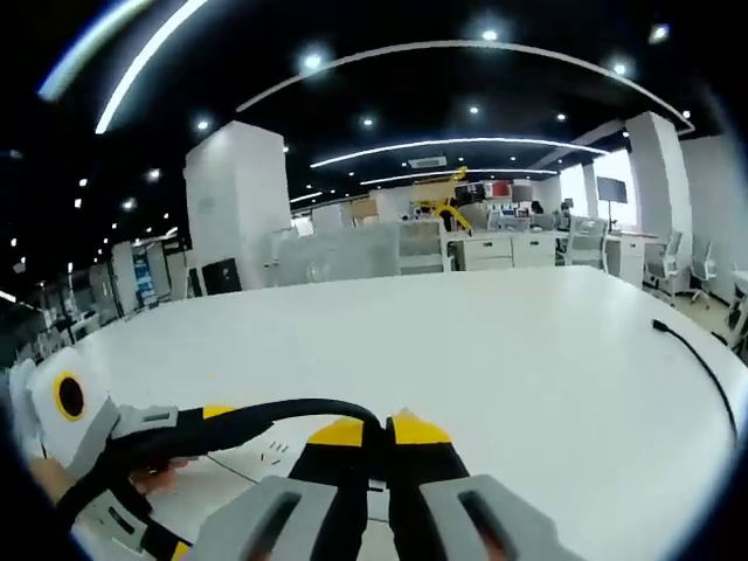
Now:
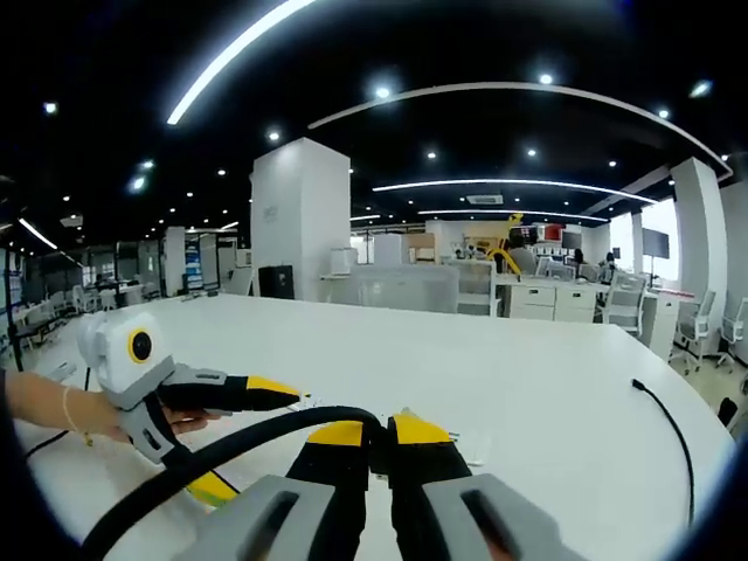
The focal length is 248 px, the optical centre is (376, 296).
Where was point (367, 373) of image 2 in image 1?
[277, 367]
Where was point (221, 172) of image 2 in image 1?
[155, 174]
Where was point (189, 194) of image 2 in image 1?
[128, 205]
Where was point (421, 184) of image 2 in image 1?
[360, 153]
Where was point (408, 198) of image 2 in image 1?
[348, 169]
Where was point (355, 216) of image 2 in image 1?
[296, 197]
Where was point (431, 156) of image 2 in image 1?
[368, 123]
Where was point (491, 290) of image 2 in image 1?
[442, 249]
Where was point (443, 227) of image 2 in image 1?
[387, 194]
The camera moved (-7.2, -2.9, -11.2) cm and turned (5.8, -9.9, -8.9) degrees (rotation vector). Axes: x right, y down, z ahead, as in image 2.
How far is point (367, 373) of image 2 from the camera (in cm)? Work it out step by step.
Match in image 1: (277, 367)
Lens distortion: too large to triangulate
Depth ~ 39.9 cm
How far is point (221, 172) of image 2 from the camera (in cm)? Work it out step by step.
Match in image 1: (155, 174)
Lens distortion: too large to triangulate
Depth ~ 303.0 cm
